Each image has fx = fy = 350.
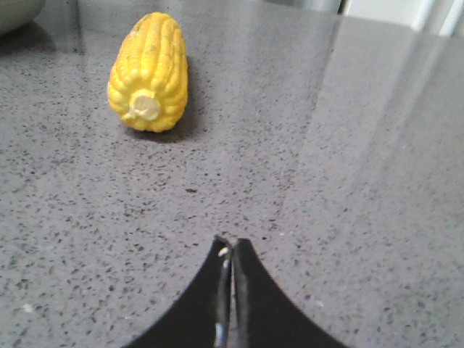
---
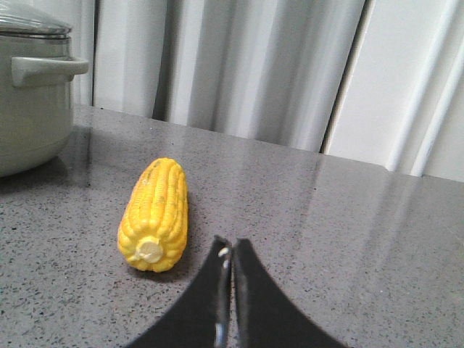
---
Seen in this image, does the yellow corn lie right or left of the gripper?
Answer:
left
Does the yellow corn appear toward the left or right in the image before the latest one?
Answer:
left
